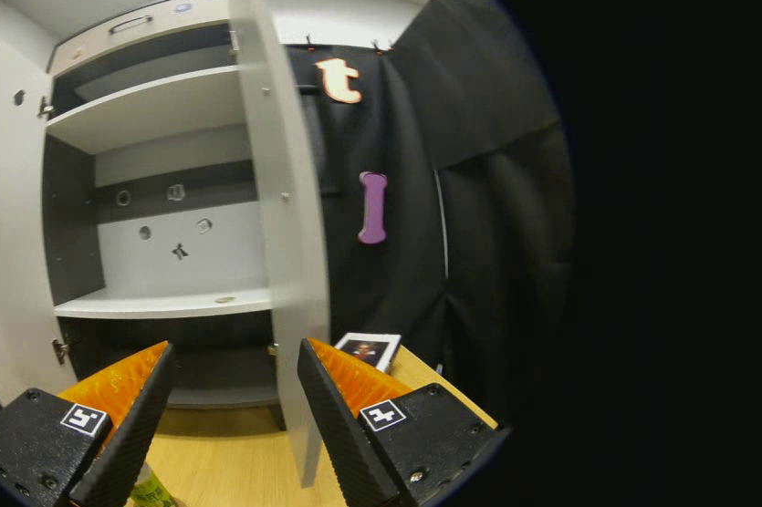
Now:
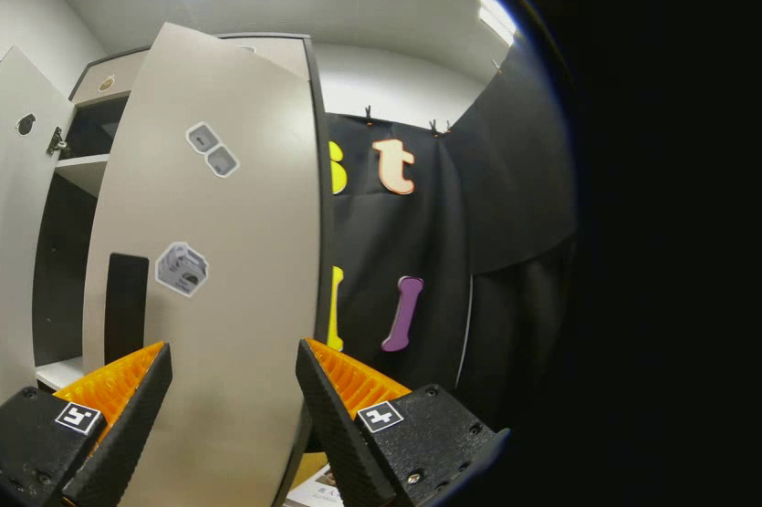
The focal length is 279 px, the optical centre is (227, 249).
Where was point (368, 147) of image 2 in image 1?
[310, 67]
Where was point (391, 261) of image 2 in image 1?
[349, 160]
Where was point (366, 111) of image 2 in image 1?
[306, 39]
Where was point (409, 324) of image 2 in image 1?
[381, 217]
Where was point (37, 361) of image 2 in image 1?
[56, 301]
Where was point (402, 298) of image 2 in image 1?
[368, 192]
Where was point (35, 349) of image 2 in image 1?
[52, 291]
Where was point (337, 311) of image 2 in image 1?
hidden
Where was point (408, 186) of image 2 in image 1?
[355, 96]
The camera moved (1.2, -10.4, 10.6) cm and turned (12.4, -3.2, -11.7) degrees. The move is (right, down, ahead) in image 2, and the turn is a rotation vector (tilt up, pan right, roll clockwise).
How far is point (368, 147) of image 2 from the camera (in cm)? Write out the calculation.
In image 1: (310, 67)
Lens distortion: too large to triangulate
Estimated depth ~ 74.1 cm
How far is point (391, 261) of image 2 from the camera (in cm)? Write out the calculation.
In image 1: (349, 160)
Lens distortion: too large to triangulate
Estimated depth ~ 70.7 cm
